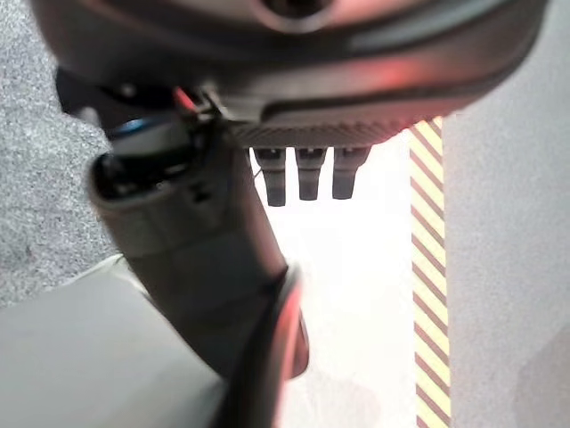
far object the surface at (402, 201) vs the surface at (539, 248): The surface at (539, 248)
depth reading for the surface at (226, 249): 6 centimetres
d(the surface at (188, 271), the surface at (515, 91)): 94 centimetres
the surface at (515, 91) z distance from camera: 68 centimetres
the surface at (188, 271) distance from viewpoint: 7 centimetres
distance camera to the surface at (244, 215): 6 centimetres
